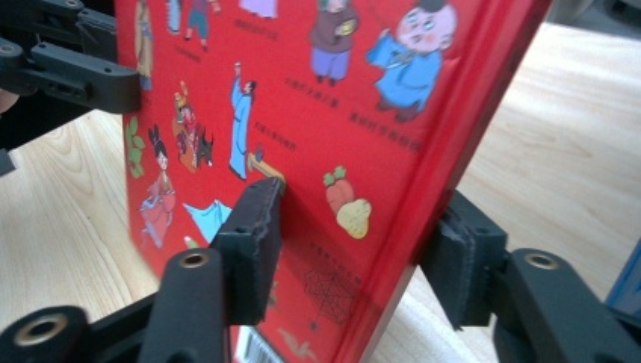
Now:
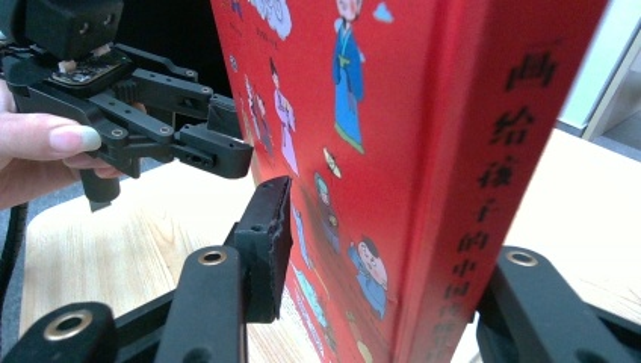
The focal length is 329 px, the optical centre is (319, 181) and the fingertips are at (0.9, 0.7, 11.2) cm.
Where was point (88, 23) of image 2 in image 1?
out of view
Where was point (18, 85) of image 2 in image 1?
out of view
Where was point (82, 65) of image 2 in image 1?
out of view
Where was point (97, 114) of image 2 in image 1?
out of view
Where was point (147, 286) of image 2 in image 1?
[65, 241]
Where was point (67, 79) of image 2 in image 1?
out of view
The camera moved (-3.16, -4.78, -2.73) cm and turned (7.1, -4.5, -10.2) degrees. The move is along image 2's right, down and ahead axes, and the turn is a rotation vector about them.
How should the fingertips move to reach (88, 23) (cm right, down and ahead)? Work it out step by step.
Match in image 1: out of view, so can't triangulate
Depth by eye ≈ 18.2 cm
Right of the camera = (x − centre x) × depth / focal length = (88 − 319) × 18.2 / 329 = -12.8 cm
Down from the camera = (y − centre y) × depth / focal length = (23 − 181) × 18.2 / 329 = -8.7 cm
From the fingertips = (right, down, depth) − fingertips = (-12.8, -8.7, 18.2) − (0.9, 0.7, 11.2) = (-13.7, -9.4, 7.0) cm
Between the fingers? no
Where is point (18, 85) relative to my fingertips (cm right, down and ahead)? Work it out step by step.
Match in image 1: out of view, so can't triangulate
Depth by eye ≈ 16.3 cm
Right of the camera = (x − centre x) × depth / focal length = (18 − 319) × 16.3 / 329 = -14.9 cm
Down from the camera = (y − centre y) × depth / focal length = (85 − 181) × 16.3 / 329 = -4.8 cm
From the fingertips = (right, down, depth) − fingertips = (-14.9, -4.8, 16.3) − (0.9, 0.7, 11.2) = (-15.8, -5.5, 5.1) cm
Between the fingers? no
